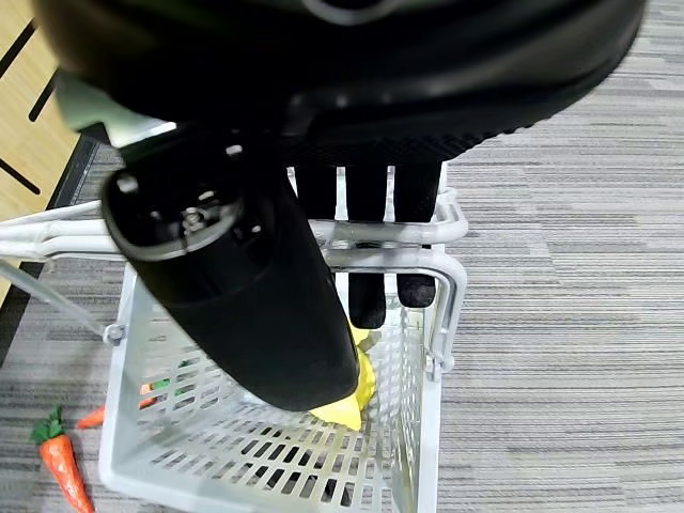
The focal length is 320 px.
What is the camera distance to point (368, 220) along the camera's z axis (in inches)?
4.91

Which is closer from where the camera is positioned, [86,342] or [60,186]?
[86,342]

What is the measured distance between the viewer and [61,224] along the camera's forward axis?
0.559 ft

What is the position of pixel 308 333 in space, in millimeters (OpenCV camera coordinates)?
(-9, 18, 83)

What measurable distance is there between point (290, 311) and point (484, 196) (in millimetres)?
860

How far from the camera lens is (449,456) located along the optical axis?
559 millimetres

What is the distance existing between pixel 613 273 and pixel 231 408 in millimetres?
837

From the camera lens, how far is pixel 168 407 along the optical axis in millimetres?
316

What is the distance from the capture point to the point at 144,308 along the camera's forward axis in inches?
11.45

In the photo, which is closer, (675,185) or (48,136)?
(48,136)

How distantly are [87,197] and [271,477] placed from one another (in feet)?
2.779

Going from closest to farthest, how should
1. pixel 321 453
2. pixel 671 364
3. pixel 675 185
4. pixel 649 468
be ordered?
pixel 321 453 → pixel 649 468 → pixel 671 364 → pixel 675 185

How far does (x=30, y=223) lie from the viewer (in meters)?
0.185

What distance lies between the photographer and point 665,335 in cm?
65.8

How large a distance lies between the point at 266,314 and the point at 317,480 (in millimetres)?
291

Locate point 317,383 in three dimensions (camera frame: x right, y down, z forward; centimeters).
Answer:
(-0.7, 3.7, 10.0)

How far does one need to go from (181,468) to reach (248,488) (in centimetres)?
6.4

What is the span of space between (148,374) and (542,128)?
1.106 metres

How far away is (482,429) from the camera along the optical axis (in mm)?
580

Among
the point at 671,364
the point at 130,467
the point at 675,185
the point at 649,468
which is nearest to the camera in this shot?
the point at 130,467

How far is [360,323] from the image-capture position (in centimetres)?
14.7

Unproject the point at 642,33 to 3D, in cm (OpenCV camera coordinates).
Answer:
(111.3, -85.9, 115.0)

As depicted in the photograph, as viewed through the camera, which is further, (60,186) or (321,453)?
(60,186)
